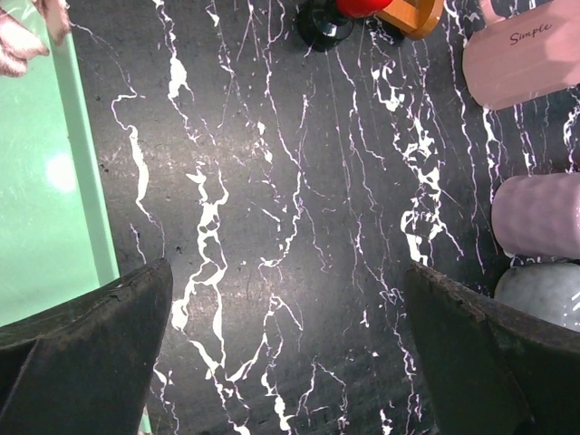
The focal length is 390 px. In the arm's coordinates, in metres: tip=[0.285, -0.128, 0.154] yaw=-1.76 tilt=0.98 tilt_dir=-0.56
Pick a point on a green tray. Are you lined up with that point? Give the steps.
Green tray: pixel (4, 149)
Where the gripper would land if lowered straight down: (193, 248)
Offset right in the image: about -0.108 m
Offset up in the image: about 0.059 m
Image right, in the arm's axes = (cos(yaw), sin(yaw)) = (cos(-1.76), sin(-1.76)) = (-0.188, -0.982)
Image up, in the arm's axes = (-sin(yaw), cos(yaw)) = (0.982, -0.188)
Move = offset right * image right + offset up * image up = -0.108 * (-0.188, -0.982) + 0.059 * (0.982, -0.188) = (0.078, 0.095) m
Goal = tip + move = (0.285, -0.128) + (0.078, 0.095) = (0.363, -0.033) m
Length of the move = sqrt(0.078^2 + 0.095^2) = 0.123 m
Lined up (within 0.02 m)? 0.123 >= 0.02, so no
